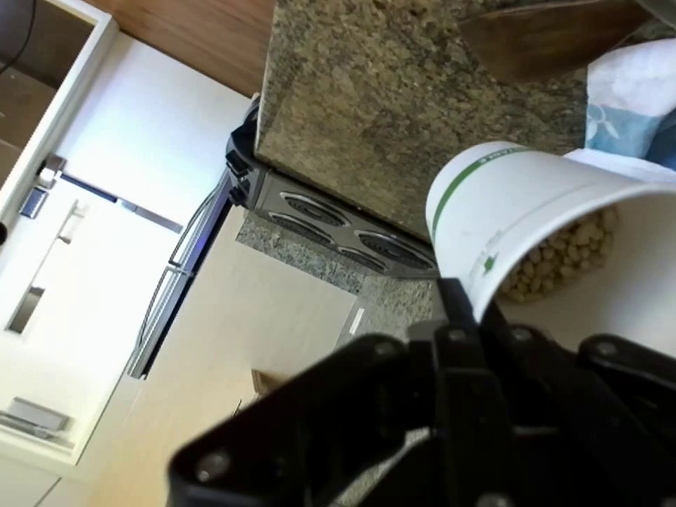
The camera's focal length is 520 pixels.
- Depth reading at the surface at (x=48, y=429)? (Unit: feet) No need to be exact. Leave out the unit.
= 12
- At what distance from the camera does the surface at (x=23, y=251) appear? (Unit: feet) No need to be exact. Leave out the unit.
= 12
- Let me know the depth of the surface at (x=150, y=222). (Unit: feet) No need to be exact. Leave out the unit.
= 12
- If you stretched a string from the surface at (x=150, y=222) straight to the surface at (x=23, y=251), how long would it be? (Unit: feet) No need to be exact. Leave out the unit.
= 3
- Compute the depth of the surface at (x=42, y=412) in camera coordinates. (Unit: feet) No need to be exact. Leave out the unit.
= 12
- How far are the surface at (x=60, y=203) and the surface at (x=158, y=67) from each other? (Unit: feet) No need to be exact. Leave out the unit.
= 4
